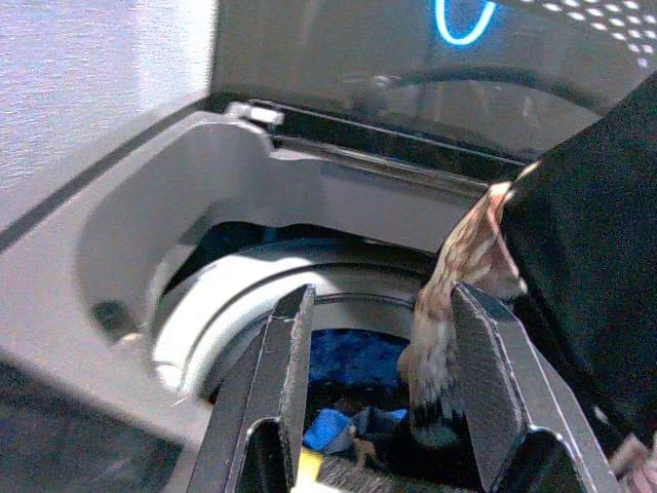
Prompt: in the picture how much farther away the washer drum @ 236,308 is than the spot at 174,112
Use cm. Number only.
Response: 8.0

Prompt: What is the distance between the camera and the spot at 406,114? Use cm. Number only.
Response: 37.2

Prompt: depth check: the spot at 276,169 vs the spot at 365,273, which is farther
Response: spot at 365,273

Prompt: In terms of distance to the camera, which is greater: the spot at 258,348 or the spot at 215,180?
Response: spot at 215,180

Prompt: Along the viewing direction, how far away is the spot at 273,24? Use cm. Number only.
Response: 32.7

